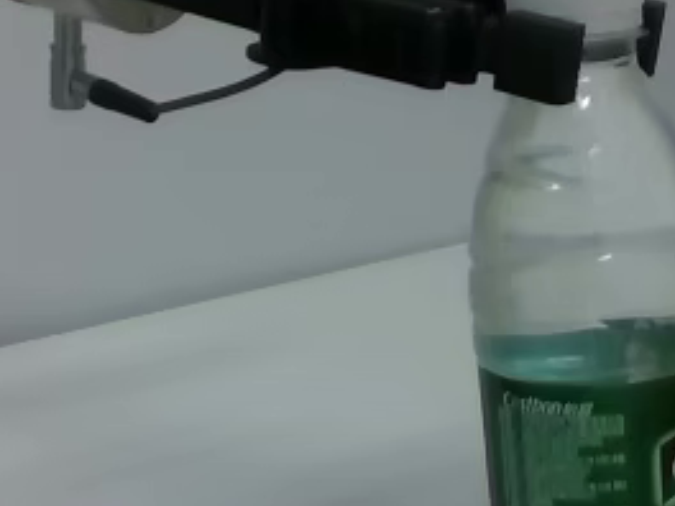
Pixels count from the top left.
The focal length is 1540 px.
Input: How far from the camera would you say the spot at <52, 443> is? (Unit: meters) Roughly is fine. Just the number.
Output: 0.71
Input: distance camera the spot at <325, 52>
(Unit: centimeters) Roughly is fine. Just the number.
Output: 39
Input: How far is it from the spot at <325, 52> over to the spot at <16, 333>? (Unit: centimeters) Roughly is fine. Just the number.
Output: 54
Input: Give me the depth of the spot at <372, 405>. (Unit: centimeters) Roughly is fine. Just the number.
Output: 71
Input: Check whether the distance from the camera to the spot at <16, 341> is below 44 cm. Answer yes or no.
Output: no
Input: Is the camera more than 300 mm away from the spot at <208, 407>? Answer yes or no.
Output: yes
